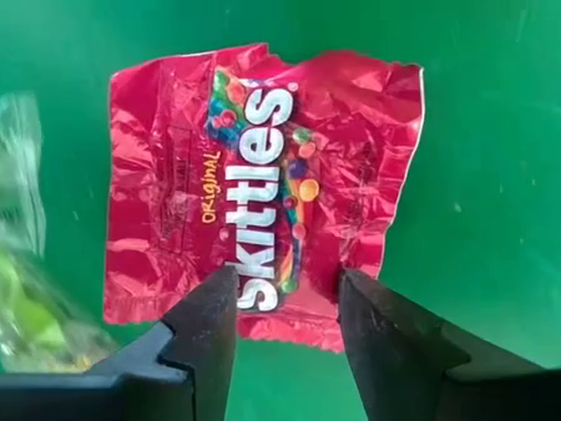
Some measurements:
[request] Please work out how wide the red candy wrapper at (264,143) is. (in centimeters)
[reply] About 7.6 cm
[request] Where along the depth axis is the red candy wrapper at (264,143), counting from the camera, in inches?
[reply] About 4.2 in
